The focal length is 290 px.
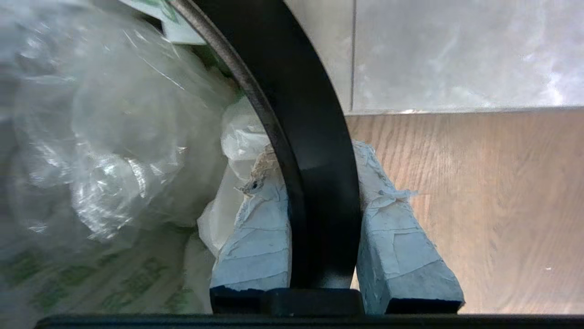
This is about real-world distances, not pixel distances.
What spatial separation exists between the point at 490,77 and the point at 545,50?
79 millimetres

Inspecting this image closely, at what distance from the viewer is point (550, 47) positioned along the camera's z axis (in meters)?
0.404

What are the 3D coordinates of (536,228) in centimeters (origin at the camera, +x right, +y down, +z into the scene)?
(42.1, 10.7, 50.2)

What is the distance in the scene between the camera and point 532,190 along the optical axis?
1.561 ft

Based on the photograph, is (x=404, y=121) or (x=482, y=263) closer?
(x=404, y=121)

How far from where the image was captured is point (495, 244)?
1.692ft

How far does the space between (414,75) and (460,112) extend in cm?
9.4

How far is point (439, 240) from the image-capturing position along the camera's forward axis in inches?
20.05

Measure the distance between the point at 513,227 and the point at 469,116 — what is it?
22.4 cm

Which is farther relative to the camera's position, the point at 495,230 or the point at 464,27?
the point at 495,230

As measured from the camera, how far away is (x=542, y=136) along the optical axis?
1.460ft

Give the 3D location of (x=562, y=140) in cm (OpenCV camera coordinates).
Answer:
(41.3, -4.0, 44.6)

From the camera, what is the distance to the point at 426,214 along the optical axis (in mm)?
486

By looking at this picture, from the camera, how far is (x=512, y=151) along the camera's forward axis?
1.491ft

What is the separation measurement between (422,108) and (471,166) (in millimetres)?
130

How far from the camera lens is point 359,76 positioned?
16.30 inches

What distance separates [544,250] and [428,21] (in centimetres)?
45.4

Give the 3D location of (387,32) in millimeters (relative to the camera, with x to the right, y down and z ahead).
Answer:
(128, -181, 397)

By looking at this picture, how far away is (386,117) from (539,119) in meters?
0.231

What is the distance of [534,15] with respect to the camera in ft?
1.288
